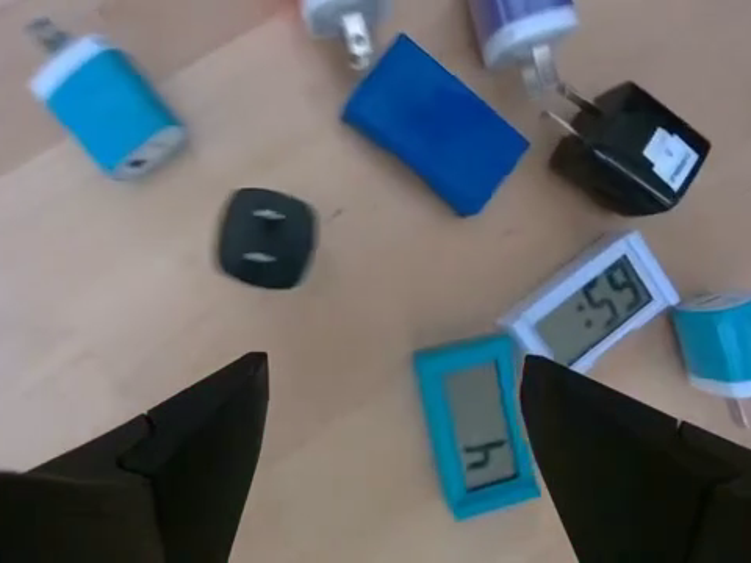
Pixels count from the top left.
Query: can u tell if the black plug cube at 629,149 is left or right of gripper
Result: Right.
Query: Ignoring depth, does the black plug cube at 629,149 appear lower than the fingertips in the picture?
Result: No.
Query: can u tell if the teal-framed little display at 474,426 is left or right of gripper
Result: Right.
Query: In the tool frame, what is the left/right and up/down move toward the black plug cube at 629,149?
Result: 91 mm to the right, then 40 mm up.
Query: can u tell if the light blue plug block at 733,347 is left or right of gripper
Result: Right.
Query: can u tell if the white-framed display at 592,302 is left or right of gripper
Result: Right.
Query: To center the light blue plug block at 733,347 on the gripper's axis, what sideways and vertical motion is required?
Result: 137 mm to the right, then 32 mm down.
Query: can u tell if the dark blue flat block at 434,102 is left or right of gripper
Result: Right.
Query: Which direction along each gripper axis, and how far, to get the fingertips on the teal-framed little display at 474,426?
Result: 39 mm to the right, then 61 mm down, then 68 mm forward.
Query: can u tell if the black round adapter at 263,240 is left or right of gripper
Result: Left.
